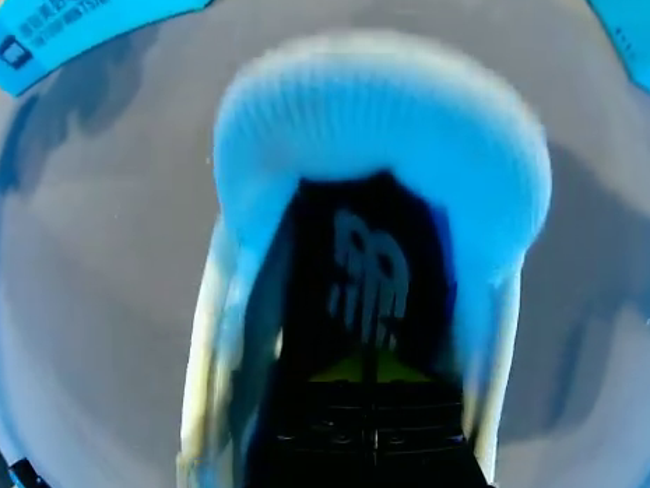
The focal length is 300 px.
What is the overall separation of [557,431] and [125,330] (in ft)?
0.932

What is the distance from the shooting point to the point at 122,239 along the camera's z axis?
15.0 cm

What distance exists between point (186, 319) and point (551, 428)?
9.19 inches

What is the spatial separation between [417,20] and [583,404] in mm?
294

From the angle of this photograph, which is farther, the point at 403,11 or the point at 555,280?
the point at 403,11

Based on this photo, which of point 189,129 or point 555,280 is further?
point 189,129

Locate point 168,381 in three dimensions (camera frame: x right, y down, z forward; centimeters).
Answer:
(-9.4, 7.7, 14.0)

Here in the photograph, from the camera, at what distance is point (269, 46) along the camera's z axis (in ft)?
0.511

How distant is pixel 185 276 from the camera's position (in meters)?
0.145

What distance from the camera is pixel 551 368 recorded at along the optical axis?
125 mm

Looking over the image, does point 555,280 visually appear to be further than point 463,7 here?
No

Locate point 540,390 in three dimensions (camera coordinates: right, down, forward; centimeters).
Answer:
(12.4, 9.0, 12.5)

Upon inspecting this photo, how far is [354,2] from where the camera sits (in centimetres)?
15.7

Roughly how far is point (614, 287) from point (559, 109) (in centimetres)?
13.2

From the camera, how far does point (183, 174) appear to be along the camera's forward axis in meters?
0.150

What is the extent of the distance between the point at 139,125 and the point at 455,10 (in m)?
0.238

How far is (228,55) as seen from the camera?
0.516ft

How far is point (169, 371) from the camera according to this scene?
0.141 metres

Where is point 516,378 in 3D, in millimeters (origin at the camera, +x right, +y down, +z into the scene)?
(104, 77, 127)

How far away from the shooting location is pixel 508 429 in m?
0.124
